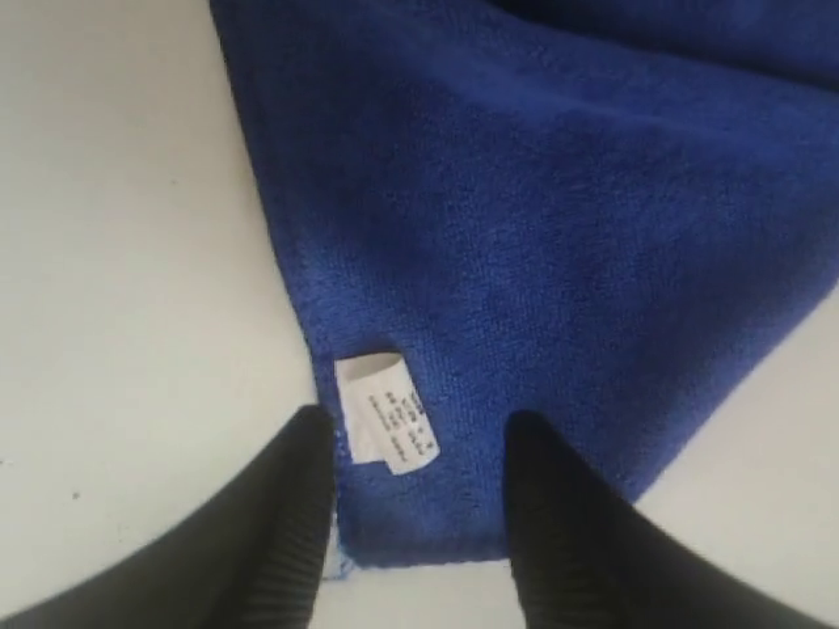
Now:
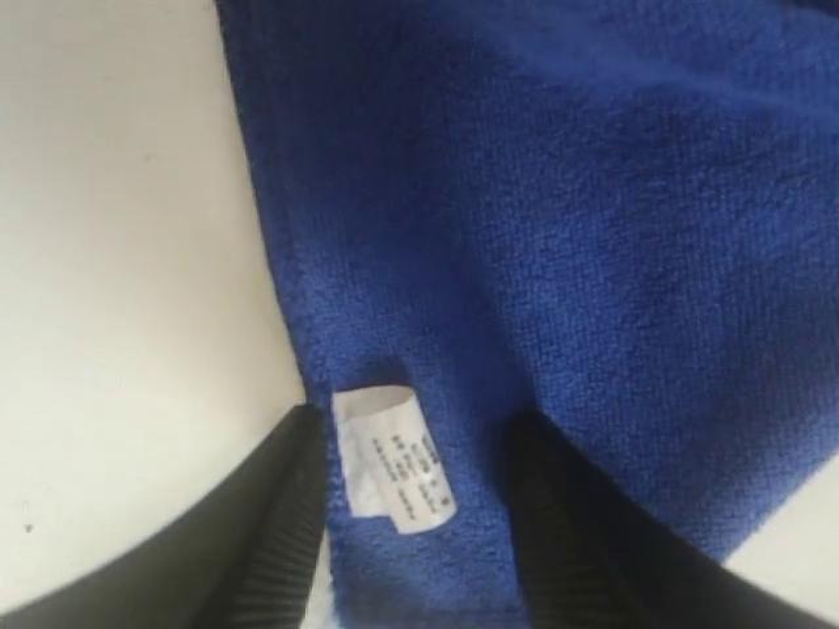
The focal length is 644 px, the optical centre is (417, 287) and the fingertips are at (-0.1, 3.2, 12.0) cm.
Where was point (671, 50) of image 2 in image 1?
[571, 90]
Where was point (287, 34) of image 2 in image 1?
[283, 77]
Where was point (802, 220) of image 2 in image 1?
[691, 209]
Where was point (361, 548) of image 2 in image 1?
[361, 490]
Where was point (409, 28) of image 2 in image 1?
[380, 70]
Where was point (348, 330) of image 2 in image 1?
[345, 311]
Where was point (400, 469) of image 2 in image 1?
[393, 420]
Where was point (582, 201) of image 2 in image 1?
[524, 202]
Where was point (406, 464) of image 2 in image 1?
[398, 416]
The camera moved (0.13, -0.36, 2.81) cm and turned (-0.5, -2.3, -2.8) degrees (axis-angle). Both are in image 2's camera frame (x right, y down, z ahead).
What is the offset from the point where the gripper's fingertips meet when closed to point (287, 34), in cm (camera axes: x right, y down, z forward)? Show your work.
Match in image 1: (283, 77)
Lens distortion: small
With the camera's turn undone = (283, 77) rotated by (0.5, 2.3, 2.8) degrees = (320, 67)
Parallax in x = 320 − 287 = 33 px
Pixels from centre = 320 − 417 = -97 px
Depth = (focal length × move right − pixels from centre × move ahead) ÷ parallax = (644 × 0.13 − (-97) × 2.81) ÷ 33 = (83.72 − (-272.57)) ÷ 33 = 356.29 ÷ 33 = 10.8 cm
Right of the camera = (x − centre x) × depth ÷ focal length = (287 − 417) × 10.8 ÷ 644 = -2.2 cm
Down from the camera = (y − centre y) × depth ÷ focal length = (34 − 287) × 10.8 ÷ 644 = -4.2 cm
From the fingertips = (right, down, depth) − fingertips = (-2.2, -4.2, 10.8) − (-0.1, 3.2, 12.0) = (-2.1, -7.4, -1.2) cm
Between the fingers? no
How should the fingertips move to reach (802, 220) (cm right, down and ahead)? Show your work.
Match in image 1: (691, 209)
Lens distortion: small
With the camera's turn undone = (691, 209) rotated by (0.5, 2.3, 2.8) degrees = (726, 216)
Parallax in x = 726 − 802 = -76 px
Pixels from centre = 726 − 417 = 309 px
Depth = (focal length × move right − pixels from centre × move ahead) ÷ parallax = (644 × 0.13 − 309 × 2.81) ÷ (-76) = (83.72 − 868.29) ÷ (-76) = -784.57 ÷ (-76) = 10.3 cm
Right of the camera = (x − centre x) × depth ÷ focal length = (802 − 417) × 10.3 ÷ 644 = 6.2 cm
Down from the camera = (y − centre y) × depth ÷ focal length = (220 − 287) × 10.3 ÷ 644 = -1.1 cm
From the fingertips = (right, down, depth) − fingertips = (6.2, -1.1, 10.3) − (-0.1, 3.2, 12.0) = (6.3, -4.3, -1.7) cm
Between the fingers? no
